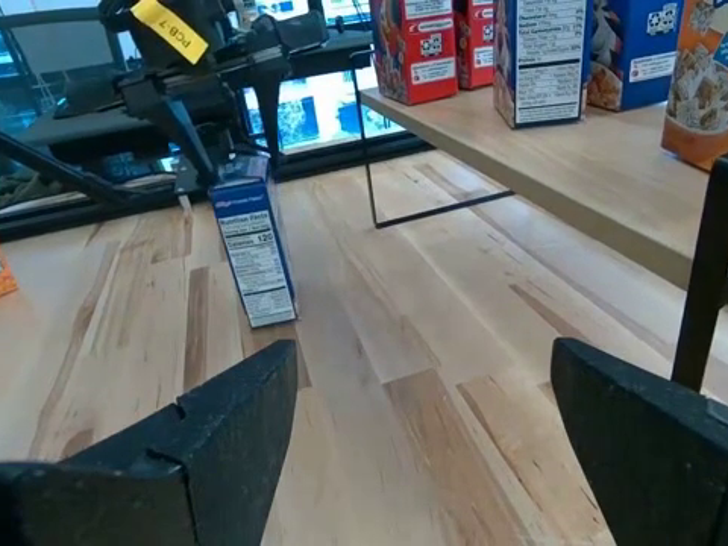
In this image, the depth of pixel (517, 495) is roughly 0.246 metres.
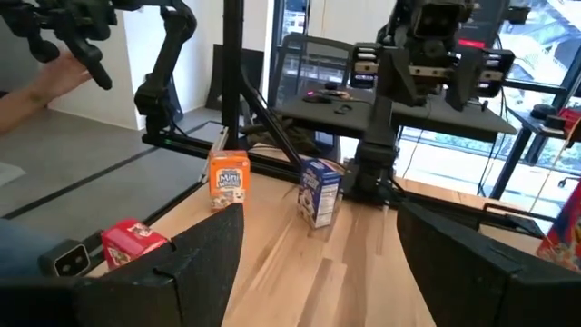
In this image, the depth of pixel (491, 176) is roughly 2.863 metres.
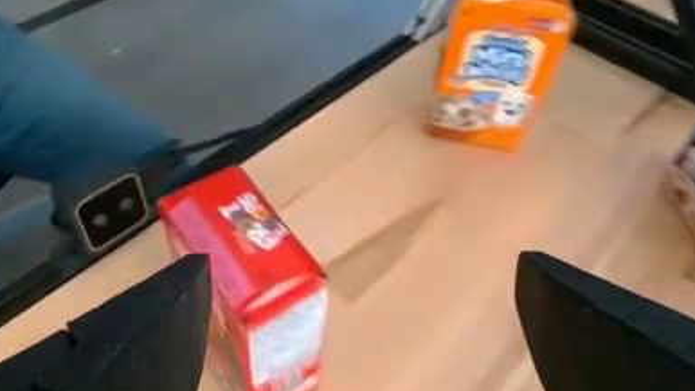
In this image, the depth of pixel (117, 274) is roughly 0.361 metres.
